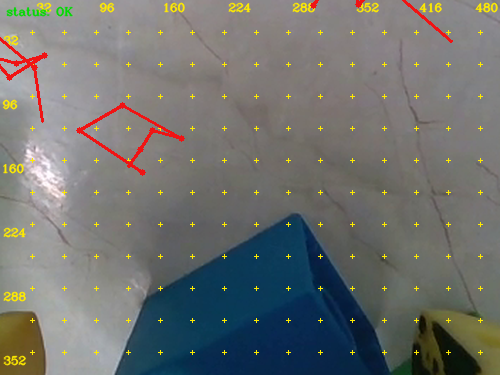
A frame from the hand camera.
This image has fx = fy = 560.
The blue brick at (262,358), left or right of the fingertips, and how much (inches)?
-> Right 0.2 in.
